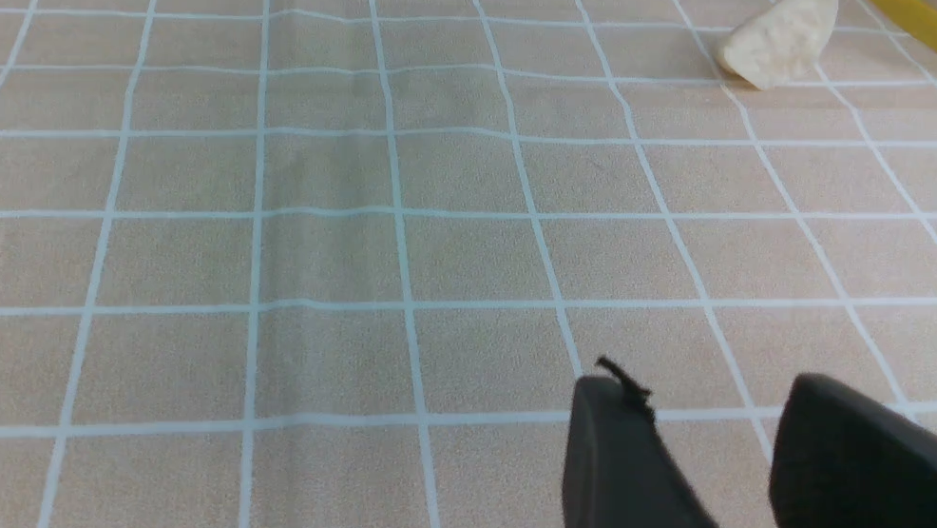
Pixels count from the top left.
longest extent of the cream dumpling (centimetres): 5.4
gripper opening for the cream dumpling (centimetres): 3.2
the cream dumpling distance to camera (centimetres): 37.3
